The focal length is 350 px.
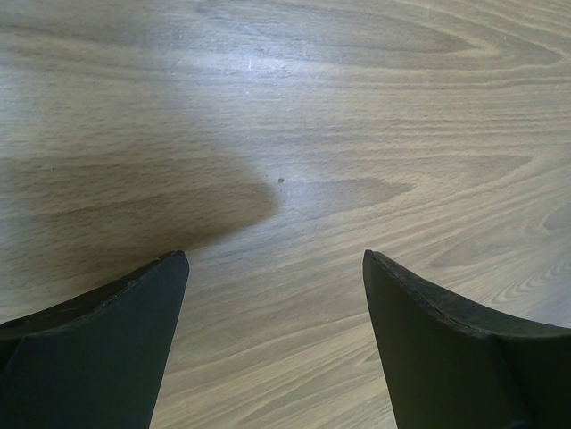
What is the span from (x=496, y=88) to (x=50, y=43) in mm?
238

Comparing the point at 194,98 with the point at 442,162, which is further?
the point at 442,162

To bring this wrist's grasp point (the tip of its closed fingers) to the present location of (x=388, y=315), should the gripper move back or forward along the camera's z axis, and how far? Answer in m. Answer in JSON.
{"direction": "back", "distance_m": 0.033}

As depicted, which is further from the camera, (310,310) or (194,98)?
(310,310)

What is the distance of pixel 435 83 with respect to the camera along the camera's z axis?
19.2 cm

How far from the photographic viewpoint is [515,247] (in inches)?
12.24

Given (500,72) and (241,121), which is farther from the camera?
(500,72)

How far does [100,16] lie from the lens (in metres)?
0.109

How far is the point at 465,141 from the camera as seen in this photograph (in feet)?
0.731

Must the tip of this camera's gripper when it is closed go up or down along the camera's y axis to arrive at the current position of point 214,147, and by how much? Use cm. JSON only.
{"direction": "up", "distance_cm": 4.6}

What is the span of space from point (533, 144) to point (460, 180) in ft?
0.276

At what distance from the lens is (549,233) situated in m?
0.339

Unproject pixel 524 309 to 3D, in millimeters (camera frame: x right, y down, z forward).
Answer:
(256, 97, 374)

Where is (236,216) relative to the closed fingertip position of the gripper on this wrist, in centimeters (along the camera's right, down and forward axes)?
(-1.7, -1.7, 0.9)

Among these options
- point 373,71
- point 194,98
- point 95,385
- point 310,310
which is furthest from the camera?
point 310,310

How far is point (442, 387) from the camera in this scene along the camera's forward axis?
7.7cm

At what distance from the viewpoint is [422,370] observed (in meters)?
0.088

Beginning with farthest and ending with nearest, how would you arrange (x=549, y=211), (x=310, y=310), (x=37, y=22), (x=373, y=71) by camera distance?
1. (x=549, y=211)
2. (x=310, y=310)
3. (x=373, y=71)
4. (x=37, y=22)

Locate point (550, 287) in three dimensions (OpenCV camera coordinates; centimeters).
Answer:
(29.9, 7.7, 39.2)

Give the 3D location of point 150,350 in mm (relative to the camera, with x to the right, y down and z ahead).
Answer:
(-45, 43, 113)

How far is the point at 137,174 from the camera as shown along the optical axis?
0.431ft

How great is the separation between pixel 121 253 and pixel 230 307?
0.061 metres

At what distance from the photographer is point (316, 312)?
0.684ft

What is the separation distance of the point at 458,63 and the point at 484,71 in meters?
0.027

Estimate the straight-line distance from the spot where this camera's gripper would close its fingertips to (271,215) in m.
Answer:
0.026

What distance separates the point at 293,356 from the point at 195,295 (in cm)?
8.3

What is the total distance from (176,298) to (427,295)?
95 mm
